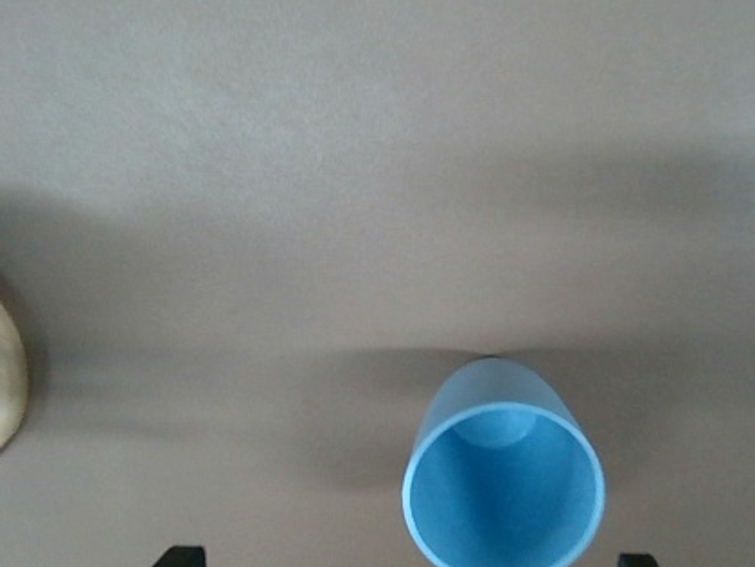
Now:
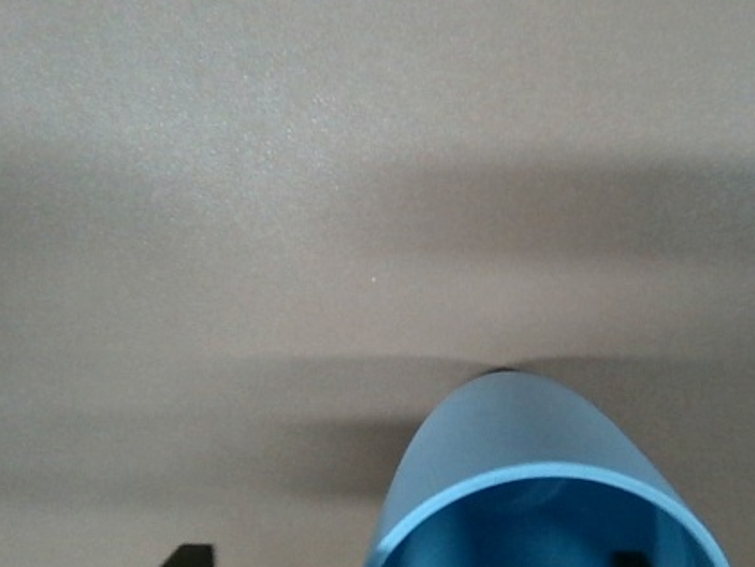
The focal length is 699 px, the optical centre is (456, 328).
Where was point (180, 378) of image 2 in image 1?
[284, 364]
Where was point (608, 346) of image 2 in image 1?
[554, 343]
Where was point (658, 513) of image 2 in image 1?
[574, 441]
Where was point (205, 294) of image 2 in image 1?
[301, 311]
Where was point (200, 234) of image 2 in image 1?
[298, 274]
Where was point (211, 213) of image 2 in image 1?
[305, 261]
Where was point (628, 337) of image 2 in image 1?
[567, 337]
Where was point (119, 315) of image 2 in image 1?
[246, 324]
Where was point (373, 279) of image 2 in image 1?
[406, 302]
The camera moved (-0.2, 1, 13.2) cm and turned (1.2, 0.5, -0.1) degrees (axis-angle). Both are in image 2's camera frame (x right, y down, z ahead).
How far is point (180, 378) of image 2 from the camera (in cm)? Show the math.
Same point in image 1: (284, 364)
Lens distortion: small
Corrected for the turn = (284, 364) rotated by (-1.2, -0.5, 0.1) degrees = (277, 378)
Disparity in x = 277 - 180 = 97 px
Pixels from centre = 277 - 456 = -179 px
Depth = (focal length × move right - pixels from centre × move ahead) / disparity = (699 × (-0.2) - (-179) × 13.2) / 97 = (-139.8 - (-2362.8)) / 97 = 2223 / 97 = 22.9 cm
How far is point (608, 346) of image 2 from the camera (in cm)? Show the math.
Same point in image 1: (554, 343)
Lens distortion: small
Corrected for the turn = (554, 343) rotated by (-1.2, -0.5, 0.1) degrees = (548, 358)
Disparity in x = 548 - 608 = -60 px
Pixels from centre = 548 - 456 = 92 px
Depth = (focal length × move right - pixels from centre × move ahead) / disparity = (699 × (-0.2) - 92 × 13.2) / (-60) = (-139.8 - 1214.4) / (-60) = -1354.2 / (-60) = 22.6 cm
